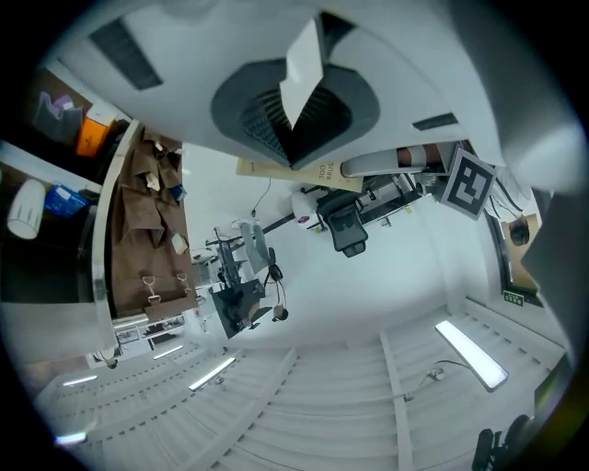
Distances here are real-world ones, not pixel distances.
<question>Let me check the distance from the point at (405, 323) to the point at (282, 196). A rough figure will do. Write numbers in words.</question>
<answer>two hundred ninety-two centimetres</answer>
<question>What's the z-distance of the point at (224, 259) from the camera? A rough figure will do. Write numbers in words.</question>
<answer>two hundred twenty-six centimetres</answer>
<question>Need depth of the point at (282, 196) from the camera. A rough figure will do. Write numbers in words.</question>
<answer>one hundred ninety-three centimetres</answer>
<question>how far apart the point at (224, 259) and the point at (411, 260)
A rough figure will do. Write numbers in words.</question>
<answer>three hundred thirteen centimetres</answer>
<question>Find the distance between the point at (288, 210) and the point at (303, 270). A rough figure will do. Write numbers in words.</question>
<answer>one hundred nine centimetres</answer>
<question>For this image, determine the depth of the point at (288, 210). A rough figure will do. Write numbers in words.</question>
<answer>two hundred forty centimetres</answer>
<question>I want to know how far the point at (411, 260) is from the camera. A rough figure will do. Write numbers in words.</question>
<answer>one hundred eighty-one centimetres</answer>
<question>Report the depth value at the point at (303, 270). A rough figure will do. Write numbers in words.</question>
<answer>two hundred thirty-eight centimetres</answer>
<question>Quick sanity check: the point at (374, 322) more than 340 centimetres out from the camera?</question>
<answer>no</answer>
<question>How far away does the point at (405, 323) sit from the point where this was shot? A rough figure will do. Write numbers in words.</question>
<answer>one hundred seventy-six centimetres</answer>
